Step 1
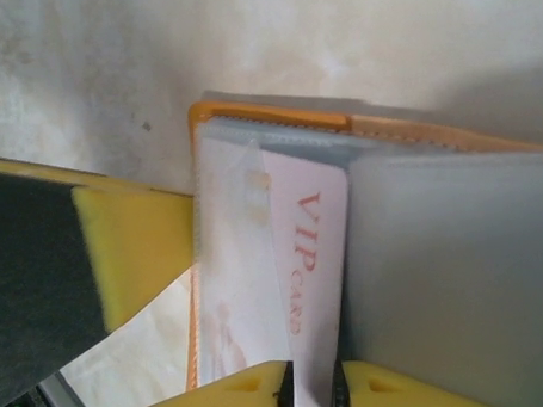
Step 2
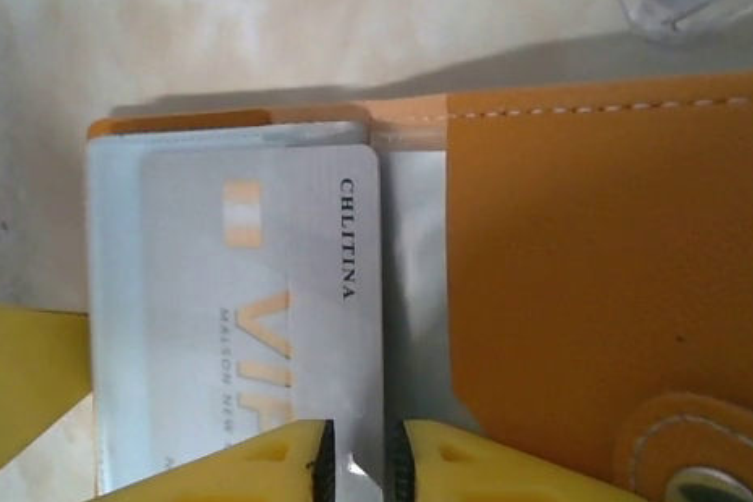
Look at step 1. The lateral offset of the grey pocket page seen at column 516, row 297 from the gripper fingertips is 0.031 m right.
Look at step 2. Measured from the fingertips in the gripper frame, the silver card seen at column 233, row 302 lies 0.023 m left, 0.011 m up and 0.024 m forward.
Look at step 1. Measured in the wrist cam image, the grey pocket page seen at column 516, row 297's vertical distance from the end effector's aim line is 0.028 m up.
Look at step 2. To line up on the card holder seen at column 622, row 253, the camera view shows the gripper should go up.
